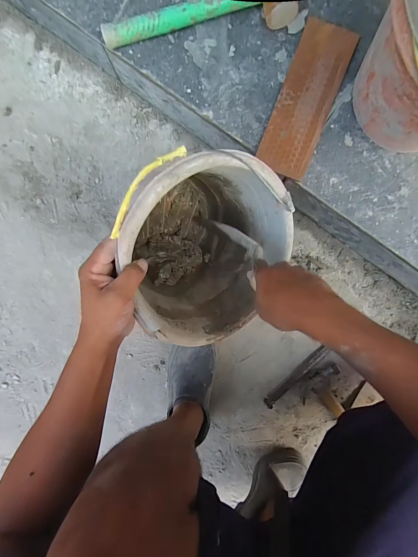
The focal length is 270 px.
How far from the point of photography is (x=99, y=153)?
58.8 cm

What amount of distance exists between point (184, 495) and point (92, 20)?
719 mm

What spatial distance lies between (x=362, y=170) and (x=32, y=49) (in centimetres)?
73.1

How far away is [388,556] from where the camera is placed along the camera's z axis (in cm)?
33.3

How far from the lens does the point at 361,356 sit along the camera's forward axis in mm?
243

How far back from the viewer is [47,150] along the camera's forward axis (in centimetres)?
59.0

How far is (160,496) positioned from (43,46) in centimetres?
83.7

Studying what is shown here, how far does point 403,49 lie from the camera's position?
27.9 centimetres

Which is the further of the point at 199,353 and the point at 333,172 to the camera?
the point at 199,353

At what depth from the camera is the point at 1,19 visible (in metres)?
0.589

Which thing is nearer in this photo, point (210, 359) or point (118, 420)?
point (210, 359)

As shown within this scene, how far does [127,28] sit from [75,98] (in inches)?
8.34

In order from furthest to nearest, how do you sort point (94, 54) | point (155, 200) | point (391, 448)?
point (94, 54), point (391, 448), point (155, 200)

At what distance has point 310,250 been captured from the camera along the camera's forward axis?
0.576m

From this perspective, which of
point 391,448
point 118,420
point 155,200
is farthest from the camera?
point 118,420

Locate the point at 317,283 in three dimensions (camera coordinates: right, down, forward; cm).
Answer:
(12.2, 0.5, 30.3)

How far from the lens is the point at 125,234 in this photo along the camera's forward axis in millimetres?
284

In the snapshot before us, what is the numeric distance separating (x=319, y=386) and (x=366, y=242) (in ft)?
1.039

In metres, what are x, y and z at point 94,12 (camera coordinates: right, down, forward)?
(-0.202, -0.469, 0.474)

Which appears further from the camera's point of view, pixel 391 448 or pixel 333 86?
pixel 333 86

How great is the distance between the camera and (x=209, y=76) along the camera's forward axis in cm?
47.1

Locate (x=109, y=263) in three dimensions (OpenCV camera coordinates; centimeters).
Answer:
(-10.8, -1.7, 29.3)

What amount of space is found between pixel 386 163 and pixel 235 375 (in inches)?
20.08
